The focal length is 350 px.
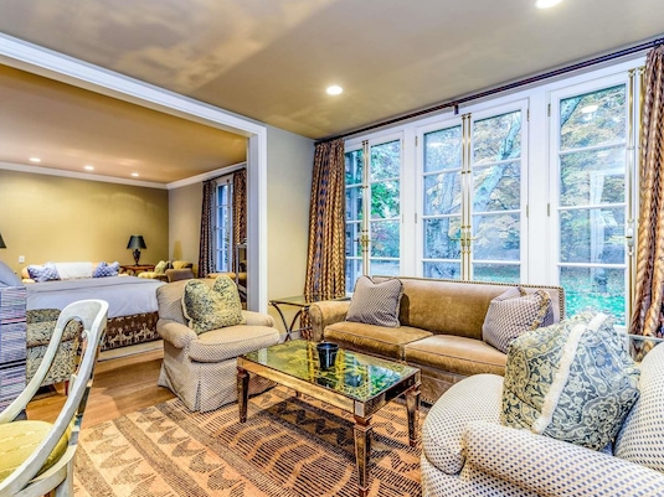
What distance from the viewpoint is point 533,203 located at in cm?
317

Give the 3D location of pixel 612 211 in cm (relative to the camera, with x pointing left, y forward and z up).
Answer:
(-213, 286, 29)

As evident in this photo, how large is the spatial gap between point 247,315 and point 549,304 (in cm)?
235

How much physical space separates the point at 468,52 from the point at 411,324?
2247 mm

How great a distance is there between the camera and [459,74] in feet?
9.88

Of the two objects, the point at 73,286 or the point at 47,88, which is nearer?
the point at 47,88

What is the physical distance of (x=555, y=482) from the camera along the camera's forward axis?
3.40 feet

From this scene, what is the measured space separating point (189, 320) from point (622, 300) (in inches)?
132

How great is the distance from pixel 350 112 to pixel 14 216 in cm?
618

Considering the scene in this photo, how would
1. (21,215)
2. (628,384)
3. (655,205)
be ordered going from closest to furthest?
(628,384)
(655,205)
(21,215)

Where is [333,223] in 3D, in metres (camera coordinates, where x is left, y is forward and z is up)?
(0.00, 4.38, 0.31)

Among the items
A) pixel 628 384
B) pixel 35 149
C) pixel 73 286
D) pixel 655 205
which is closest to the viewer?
pixel 628 384

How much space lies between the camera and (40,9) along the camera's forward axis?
1.97m

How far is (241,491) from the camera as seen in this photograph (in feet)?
5.55

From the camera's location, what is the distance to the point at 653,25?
2.42 metres

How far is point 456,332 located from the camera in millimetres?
3051

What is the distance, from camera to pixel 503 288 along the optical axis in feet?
9.62

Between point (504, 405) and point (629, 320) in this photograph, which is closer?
point (504, 405)

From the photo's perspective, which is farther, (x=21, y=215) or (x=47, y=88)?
(x=21, y=215)

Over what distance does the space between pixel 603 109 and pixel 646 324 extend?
5.34 feet

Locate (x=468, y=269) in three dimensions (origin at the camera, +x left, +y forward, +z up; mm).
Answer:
(-1307, 3525, -202)

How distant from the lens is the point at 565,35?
8.11 feet

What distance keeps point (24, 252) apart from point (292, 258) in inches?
205
